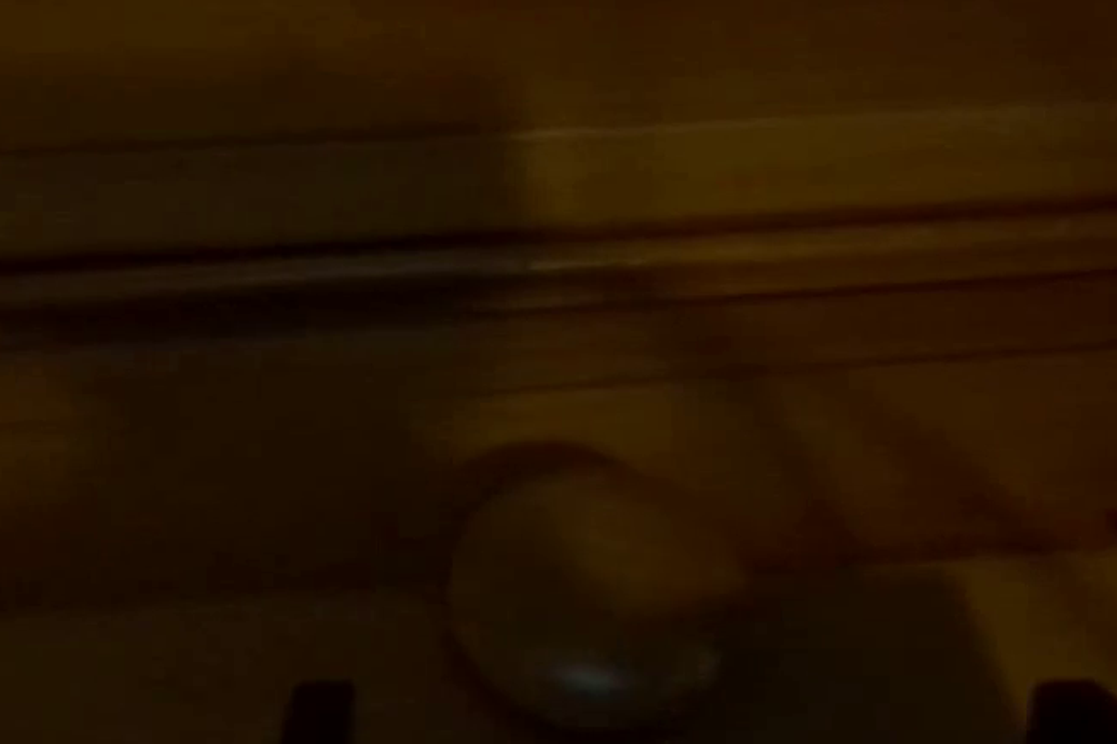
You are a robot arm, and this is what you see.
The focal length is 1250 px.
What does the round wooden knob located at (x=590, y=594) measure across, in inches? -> ~1.6 inches.
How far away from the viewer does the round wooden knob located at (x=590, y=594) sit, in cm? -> ~18.8 centimeters.
